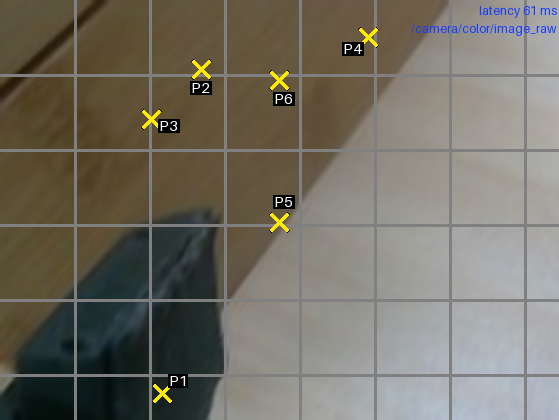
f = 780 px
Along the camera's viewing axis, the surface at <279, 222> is 179 mm out.
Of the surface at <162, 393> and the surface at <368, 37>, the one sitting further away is the surface at <368, 37>.
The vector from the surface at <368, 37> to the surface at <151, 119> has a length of 70 mm.
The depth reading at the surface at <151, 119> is 136 mm.
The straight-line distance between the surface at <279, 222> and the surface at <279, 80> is 35 mm.
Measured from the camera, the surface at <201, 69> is 142 mm away.
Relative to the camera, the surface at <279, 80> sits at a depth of 162 mm.
